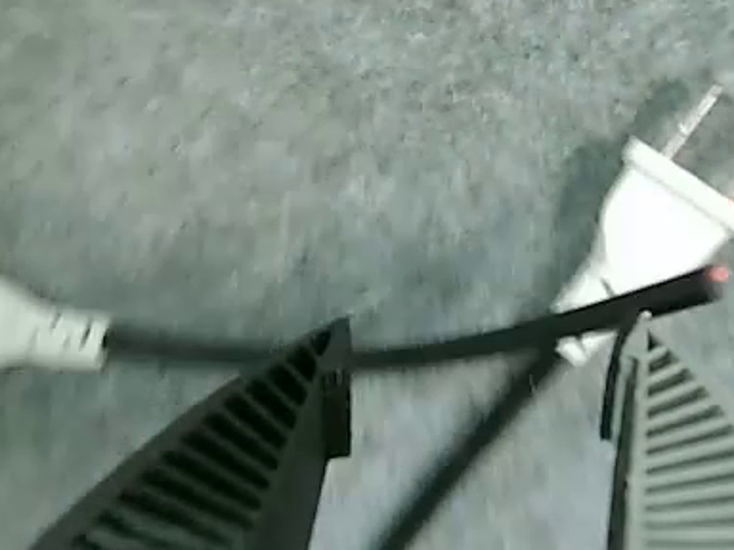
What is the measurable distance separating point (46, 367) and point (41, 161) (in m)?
0.044

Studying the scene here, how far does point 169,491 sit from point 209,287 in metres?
0.084

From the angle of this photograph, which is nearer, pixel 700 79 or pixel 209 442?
pixel 209 442

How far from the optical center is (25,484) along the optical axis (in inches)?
7.57

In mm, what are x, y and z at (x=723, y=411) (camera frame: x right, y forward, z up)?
(43, 103, -16)

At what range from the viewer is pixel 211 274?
0.176m

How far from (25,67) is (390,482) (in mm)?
115

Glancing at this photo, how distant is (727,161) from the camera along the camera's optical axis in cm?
14.8

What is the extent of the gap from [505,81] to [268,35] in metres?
0.048

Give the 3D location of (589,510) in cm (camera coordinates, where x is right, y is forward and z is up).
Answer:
(4.1, 16.1, -4.3)

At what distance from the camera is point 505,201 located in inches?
6.27

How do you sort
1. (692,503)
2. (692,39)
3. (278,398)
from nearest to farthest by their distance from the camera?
(692,503)
(278,398)
(692,39)

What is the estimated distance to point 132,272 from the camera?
0.594 ft

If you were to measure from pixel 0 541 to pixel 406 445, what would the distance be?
3.73 inches

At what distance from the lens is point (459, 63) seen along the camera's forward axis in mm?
159

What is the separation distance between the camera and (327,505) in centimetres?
17.4

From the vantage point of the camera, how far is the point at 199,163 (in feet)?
0.573

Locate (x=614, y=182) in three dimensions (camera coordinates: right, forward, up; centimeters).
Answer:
(4.5, 15.4, 1.7)

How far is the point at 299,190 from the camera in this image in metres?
0.170

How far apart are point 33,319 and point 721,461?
140mm

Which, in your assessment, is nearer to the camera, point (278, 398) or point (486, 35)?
point (278, 398)

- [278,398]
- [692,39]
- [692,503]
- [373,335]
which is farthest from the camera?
[373,335]
